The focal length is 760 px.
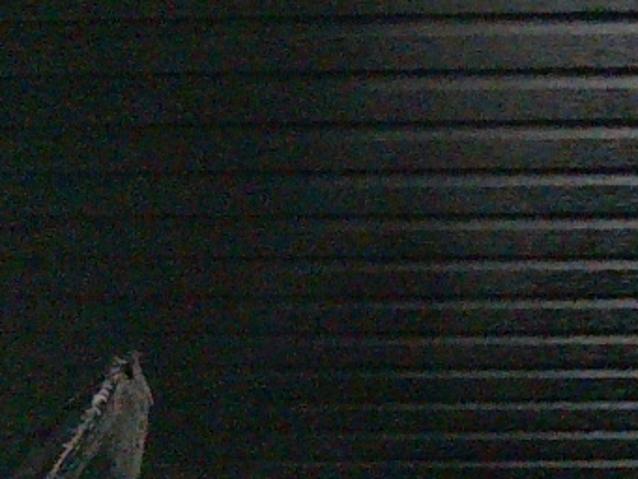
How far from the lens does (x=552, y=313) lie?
354mm

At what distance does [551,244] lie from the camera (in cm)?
33.3

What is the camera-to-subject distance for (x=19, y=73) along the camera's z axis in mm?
316

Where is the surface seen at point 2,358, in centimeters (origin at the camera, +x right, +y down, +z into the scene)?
(-15.7, 5.9, 39.3)

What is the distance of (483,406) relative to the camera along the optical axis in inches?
15.29

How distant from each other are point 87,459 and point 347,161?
0.248m

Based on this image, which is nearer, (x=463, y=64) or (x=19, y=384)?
(x=463, y=64)

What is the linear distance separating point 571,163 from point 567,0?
0.229ft

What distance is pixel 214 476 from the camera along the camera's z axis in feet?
1.406

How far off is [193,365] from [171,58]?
157 mm

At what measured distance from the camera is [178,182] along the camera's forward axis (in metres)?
0.335

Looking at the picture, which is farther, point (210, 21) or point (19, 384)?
point (19, 384)

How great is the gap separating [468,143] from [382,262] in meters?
0.070

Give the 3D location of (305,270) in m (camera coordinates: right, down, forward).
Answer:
(-0.005, 0.014, 0.352)

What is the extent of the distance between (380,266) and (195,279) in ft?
0.286

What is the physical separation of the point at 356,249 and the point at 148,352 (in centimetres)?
10.7

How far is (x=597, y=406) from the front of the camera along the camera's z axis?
0.382 meters

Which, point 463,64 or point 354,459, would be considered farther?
point 354,459

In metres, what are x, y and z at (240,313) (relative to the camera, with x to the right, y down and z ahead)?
(-0.037, 0.035, 0.369)

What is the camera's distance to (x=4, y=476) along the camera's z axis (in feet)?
0.258

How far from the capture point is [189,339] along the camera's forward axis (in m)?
0.378
